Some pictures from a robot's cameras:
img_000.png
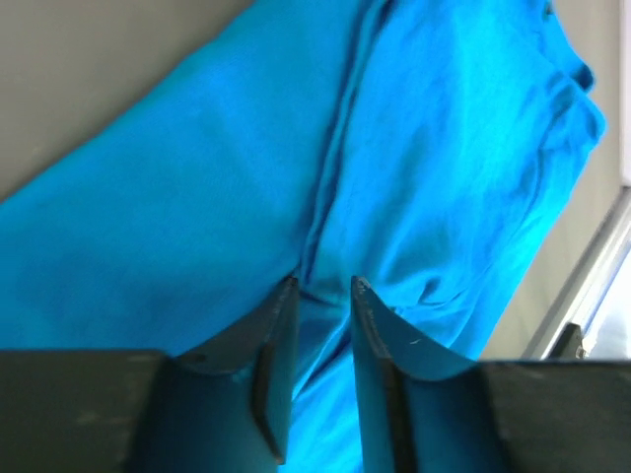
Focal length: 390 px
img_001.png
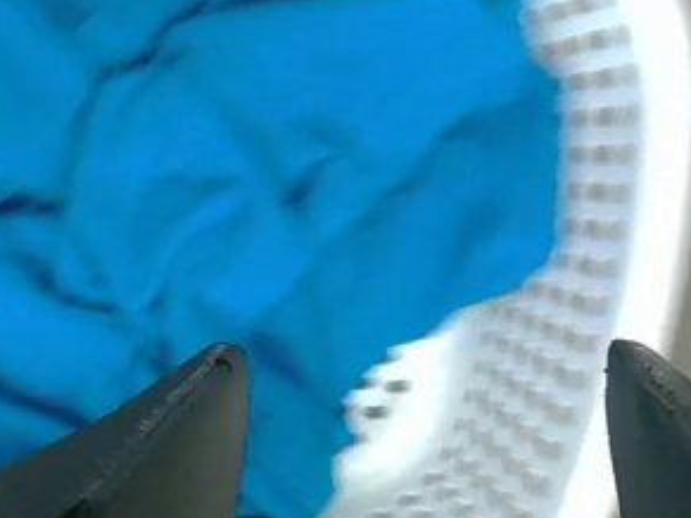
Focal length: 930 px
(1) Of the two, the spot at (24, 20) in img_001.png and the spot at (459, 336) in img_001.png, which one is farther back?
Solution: the spot at (459, 336) in img_001.png
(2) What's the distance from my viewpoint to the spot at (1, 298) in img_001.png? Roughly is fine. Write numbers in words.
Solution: twenty-eight centimetres
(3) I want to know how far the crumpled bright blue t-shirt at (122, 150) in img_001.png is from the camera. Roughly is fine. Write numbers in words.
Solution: twenty-eight centimetres
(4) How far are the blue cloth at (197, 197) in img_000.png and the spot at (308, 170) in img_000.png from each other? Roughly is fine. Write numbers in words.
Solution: four centimetres
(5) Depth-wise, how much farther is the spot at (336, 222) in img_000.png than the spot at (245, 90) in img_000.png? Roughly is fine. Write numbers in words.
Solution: three centimetres
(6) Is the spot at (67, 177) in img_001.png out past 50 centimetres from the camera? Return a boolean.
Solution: false
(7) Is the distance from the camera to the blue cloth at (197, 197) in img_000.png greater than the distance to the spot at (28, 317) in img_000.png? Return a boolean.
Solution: true
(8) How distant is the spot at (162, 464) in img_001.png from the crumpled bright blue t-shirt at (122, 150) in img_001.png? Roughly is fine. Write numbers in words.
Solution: eighteen centimetres
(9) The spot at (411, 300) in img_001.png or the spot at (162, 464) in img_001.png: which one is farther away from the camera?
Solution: the spot at (411, 300) in img_001.png
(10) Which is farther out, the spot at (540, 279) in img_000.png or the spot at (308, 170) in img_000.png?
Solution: the spot at (540, 279) in img_000.png
